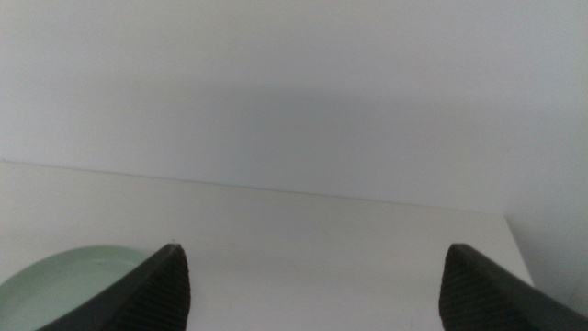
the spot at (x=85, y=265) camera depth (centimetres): 52.8
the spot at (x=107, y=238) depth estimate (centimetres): 57.6
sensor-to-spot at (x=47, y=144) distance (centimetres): 70.9
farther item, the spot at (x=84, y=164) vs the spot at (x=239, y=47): spot at (x=84, y=164)
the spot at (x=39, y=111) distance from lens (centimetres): 67.7
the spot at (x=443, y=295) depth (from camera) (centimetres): 11.9
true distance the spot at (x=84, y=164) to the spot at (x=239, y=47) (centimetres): 35.7
